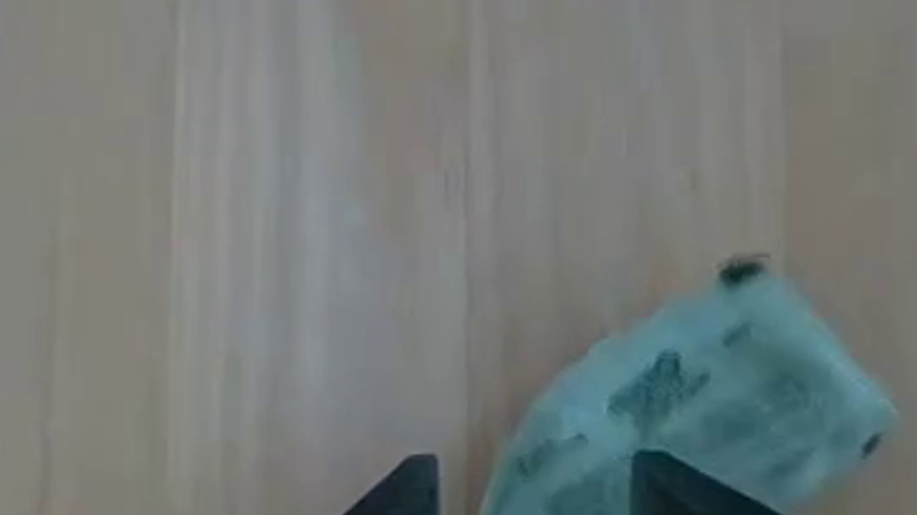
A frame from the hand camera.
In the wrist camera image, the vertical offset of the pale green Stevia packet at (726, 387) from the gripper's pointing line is 1 centimeter up.
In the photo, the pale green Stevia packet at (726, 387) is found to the right of the gripper.
